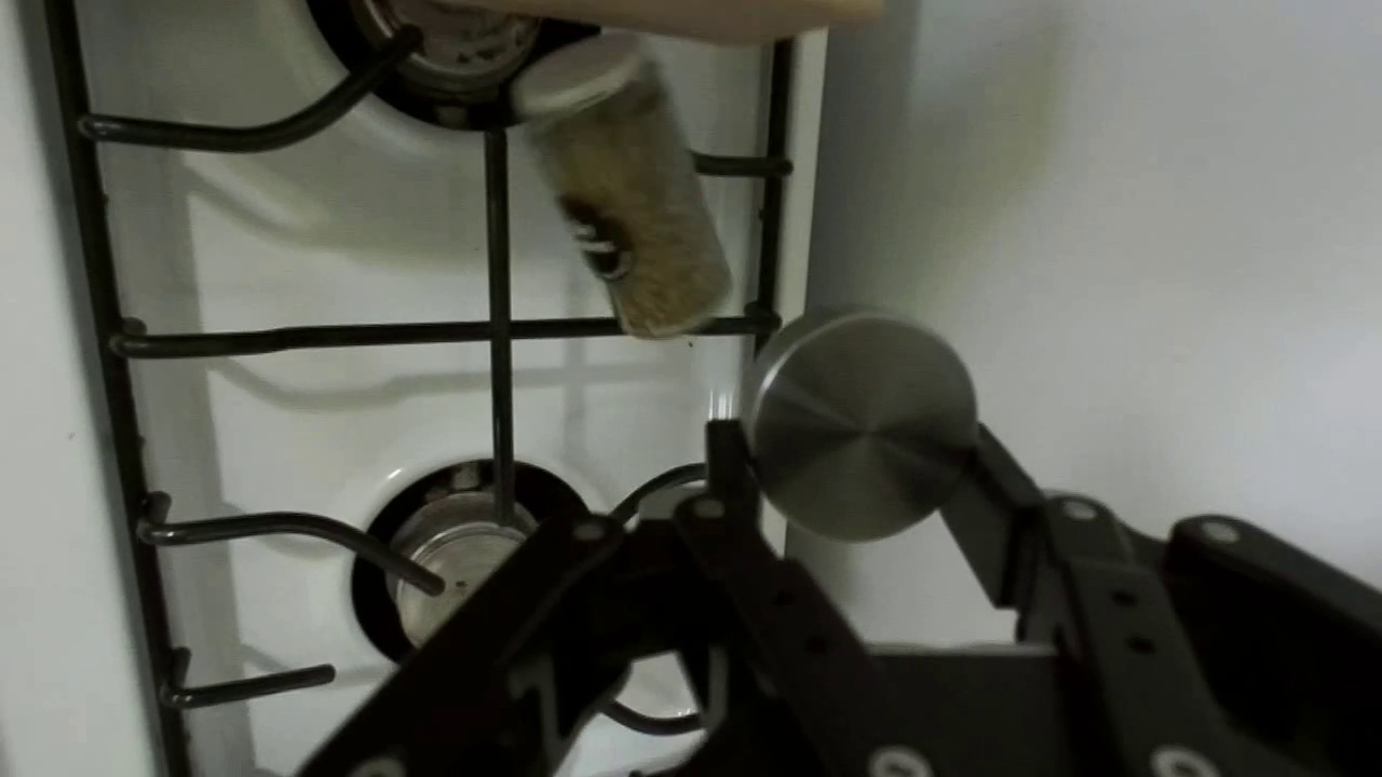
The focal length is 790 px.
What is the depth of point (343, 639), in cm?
31.4
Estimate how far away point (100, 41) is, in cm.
23.2
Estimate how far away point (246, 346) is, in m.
0.230
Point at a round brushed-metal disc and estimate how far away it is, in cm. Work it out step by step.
Pixel: (865, 421)
Edge pixels: (831, 309), (893, 534)
Size in the image = √((893 - 831)² + (534 - 309)²) = 233 px
Real size ≈ 4.6 cm
Depth = focal length × real size / size in the image = 790 × 4.6 / 233 = 15.6 cm
